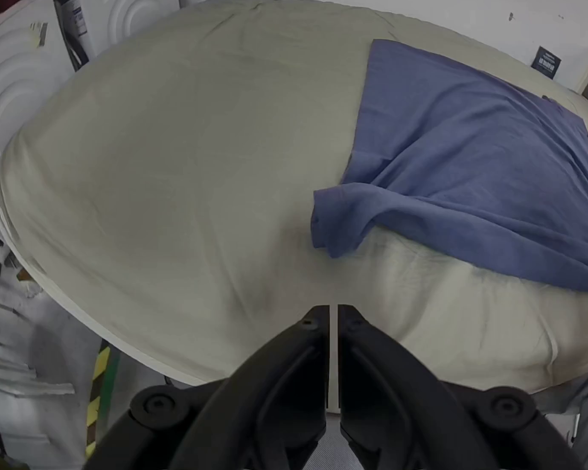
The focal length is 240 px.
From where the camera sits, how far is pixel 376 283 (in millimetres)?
173

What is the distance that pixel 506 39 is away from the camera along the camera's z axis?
1.774 ft

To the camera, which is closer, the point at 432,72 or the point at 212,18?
the point at 432,72

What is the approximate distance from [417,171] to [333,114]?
0.384ft

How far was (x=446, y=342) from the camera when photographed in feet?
0.50

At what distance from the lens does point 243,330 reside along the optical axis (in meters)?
0.16

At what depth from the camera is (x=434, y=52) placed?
37.5cm

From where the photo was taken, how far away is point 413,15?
65.2 cm

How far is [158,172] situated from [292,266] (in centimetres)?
16.8

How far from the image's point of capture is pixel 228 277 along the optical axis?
0.18 metres

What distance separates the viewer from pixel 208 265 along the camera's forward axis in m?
0.18

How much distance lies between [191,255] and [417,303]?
0.18 m

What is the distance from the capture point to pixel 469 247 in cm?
17.1

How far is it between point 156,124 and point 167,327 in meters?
0.23

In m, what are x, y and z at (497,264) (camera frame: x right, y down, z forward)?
(0.183, 0.034, 0.168)

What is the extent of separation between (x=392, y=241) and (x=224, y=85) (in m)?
0.29

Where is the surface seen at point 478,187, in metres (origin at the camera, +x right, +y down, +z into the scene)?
(0.190, -0.045, 0.197)

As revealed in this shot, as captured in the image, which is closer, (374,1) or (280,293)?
(280,293)

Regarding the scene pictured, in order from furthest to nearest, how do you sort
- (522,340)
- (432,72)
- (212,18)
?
1. (212,18)
2. (432,72)
3. (522,340)

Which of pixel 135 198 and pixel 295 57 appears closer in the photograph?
pixel 135 198

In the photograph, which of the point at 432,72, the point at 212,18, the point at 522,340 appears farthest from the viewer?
the point at 212,18

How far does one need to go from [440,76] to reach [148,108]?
18.72 inches

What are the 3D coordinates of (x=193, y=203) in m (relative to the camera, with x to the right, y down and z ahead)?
(-0.090, -0.026, 0.206)
